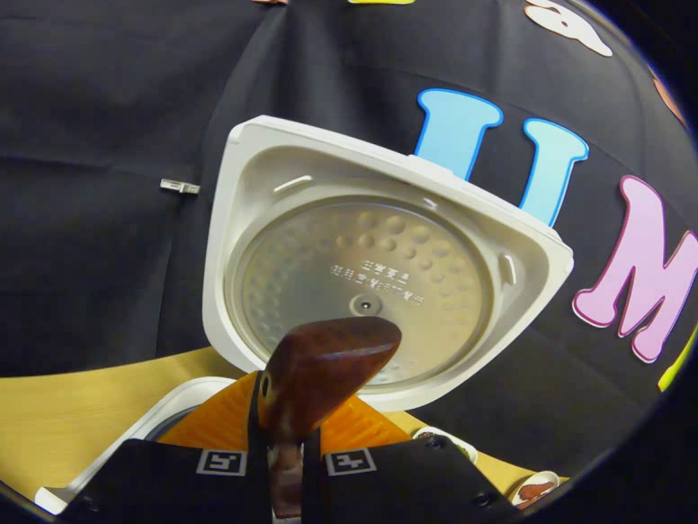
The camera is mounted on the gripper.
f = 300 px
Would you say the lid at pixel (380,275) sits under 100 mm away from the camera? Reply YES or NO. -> NO
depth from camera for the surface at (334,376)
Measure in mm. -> 71
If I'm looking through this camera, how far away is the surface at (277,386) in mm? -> 74
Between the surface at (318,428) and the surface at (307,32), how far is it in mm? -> 849
